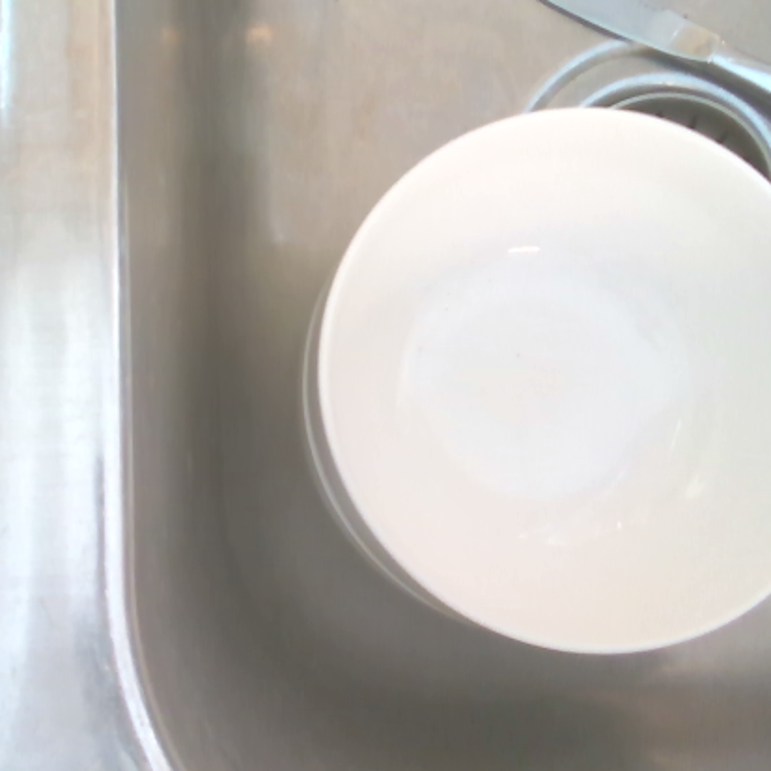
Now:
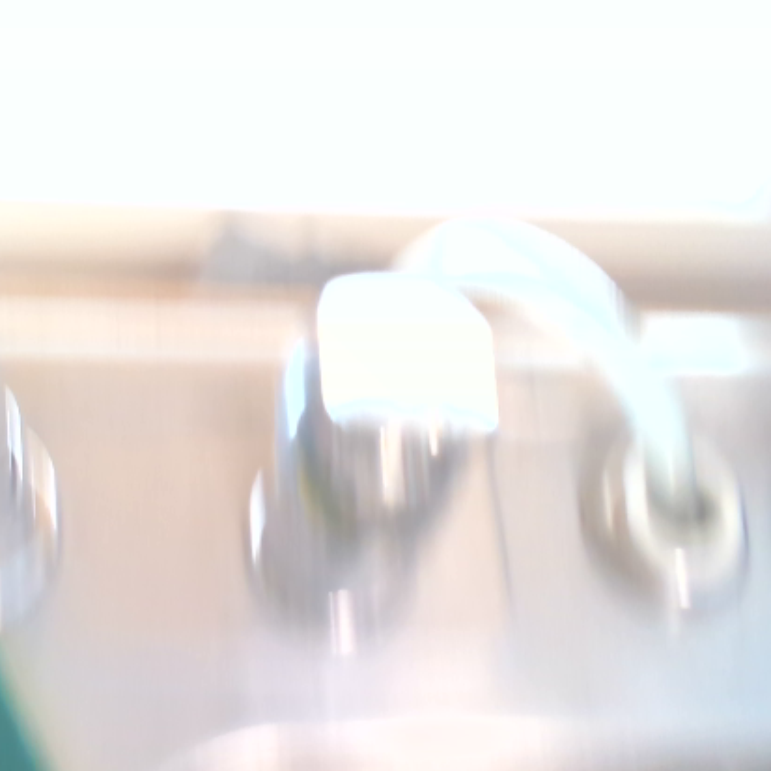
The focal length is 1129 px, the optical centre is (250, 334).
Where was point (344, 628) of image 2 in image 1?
out of view
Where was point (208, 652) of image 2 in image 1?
out of view
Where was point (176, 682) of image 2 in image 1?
out of view
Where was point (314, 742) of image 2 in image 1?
out of view
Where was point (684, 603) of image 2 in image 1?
out of view
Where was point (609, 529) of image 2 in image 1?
out of view
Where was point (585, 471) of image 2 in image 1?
out of view
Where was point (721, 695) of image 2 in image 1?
out of view
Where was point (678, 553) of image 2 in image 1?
out of view
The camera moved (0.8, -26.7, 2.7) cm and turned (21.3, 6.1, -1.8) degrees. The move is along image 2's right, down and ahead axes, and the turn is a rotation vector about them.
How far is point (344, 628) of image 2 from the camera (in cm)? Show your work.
Match in image 1: out of view, so can't triangulate
Depth ≈ 49.3 cm
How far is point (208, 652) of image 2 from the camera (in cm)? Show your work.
Match in image 1: out of view, so can't triangulate
Depth ≈ 48.4 cm
